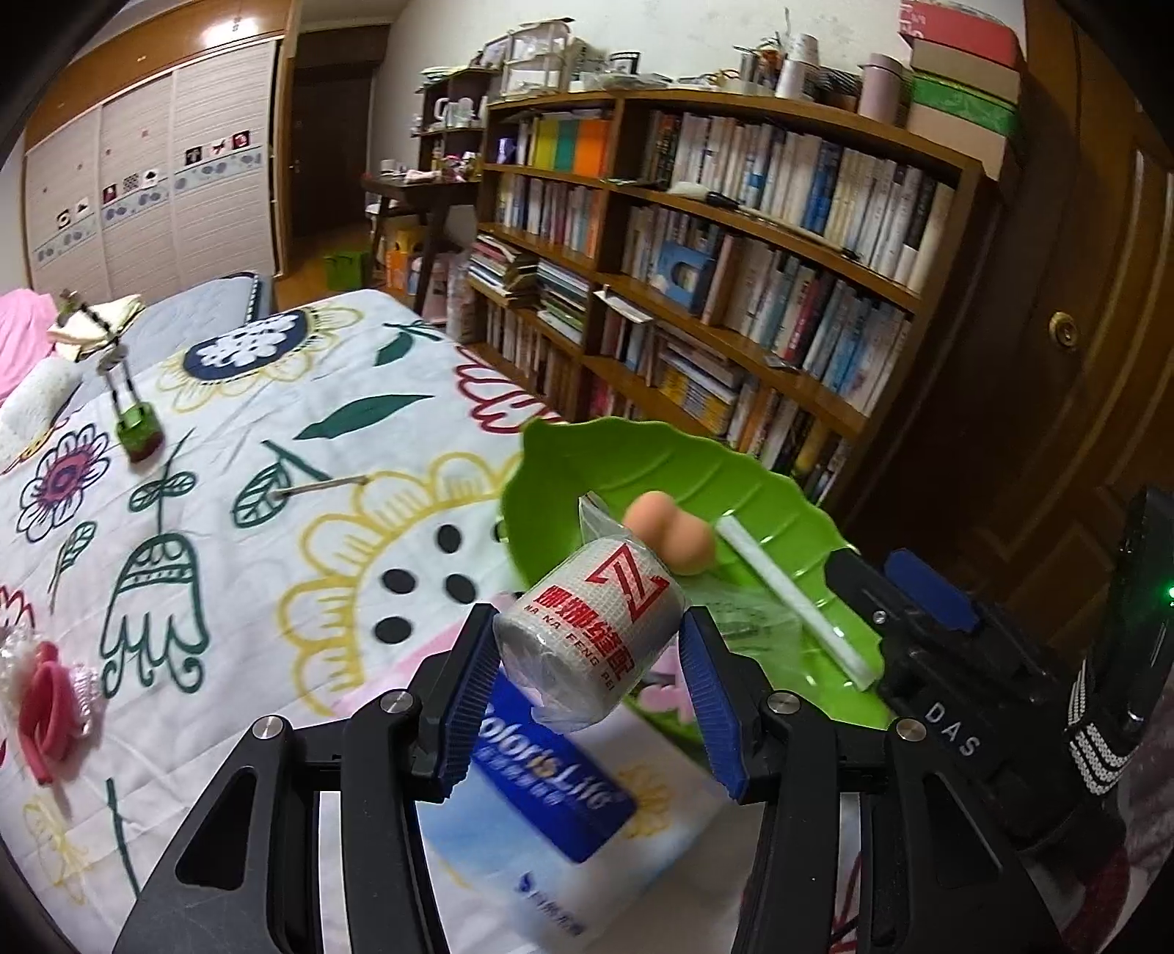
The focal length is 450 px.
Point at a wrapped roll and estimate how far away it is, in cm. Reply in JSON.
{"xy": [591, 642], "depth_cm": 10.0}
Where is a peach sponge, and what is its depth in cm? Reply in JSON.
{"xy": [672, 539], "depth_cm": 23.4}
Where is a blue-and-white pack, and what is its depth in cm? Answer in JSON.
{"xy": [544, 799], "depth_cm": 12.0}
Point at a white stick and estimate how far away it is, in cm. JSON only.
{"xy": [799, 601], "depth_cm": 22.4}
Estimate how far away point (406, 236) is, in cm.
216.8
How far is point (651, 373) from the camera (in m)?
1.129
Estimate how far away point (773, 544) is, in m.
0.264
